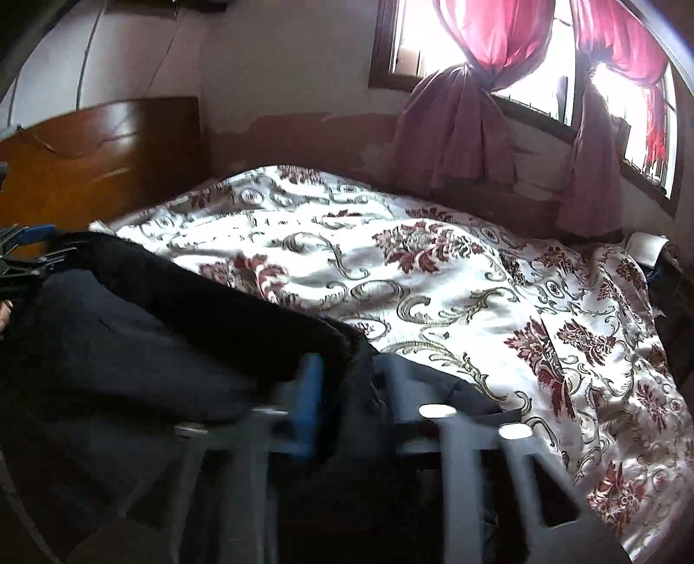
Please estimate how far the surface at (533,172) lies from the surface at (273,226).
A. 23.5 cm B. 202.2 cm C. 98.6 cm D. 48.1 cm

C

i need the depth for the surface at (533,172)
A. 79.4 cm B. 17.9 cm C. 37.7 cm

A

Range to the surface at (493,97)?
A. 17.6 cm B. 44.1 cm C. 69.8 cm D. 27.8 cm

C

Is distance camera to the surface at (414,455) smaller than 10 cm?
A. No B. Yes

B

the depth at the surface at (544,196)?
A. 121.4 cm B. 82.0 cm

B

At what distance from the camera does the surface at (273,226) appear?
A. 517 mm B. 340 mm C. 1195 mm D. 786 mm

A

